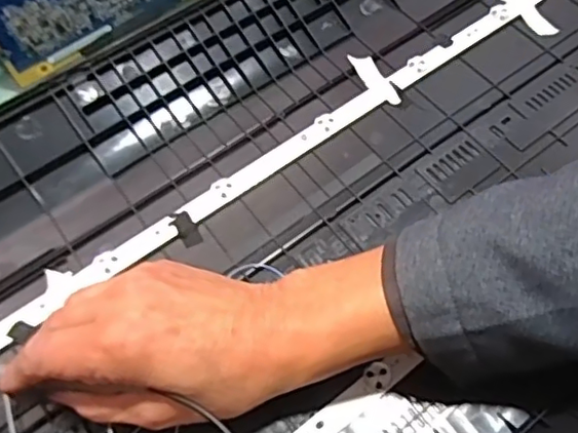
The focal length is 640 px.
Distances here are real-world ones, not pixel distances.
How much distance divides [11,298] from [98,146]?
113 mm

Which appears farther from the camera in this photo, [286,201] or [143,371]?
[286,201]

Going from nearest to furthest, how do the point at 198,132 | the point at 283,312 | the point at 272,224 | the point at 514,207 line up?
1. the point at 514,207
2. the point at 283,312
3. the point at 272,224
4. the point at 198,132

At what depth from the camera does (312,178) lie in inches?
16.95

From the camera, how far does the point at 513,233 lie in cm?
28.8

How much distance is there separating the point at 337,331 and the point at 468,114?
21.0 cm

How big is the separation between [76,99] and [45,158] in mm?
46

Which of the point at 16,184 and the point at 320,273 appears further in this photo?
the point at 16,184

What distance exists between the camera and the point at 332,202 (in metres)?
0.420

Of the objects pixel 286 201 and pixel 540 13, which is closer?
pixel 286 201

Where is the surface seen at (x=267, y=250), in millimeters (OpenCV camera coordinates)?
(-13, 22, 408)

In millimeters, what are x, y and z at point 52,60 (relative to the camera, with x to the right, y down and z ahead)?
(-182, -122, 512)

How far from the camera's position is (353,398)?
0.355m

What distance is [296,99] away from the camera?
474mm

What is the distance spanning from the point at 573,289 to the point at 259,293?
15.7cm

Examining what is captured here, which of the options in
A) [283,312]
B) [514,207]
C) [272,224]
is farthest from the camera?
[272,224]

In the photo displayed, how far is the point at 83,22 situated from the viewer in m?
0.507

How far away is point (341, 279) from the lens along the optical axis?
330mm

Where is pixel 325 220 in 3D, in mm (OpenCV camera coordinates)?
(24, 2, 415)

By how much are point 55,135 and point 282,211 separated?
16.4 cm

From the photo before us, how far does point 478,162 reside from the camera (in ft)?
1.378

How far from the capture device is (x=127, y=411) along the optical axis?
329mm

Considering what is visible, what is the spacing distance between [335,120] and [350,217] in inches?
3.04
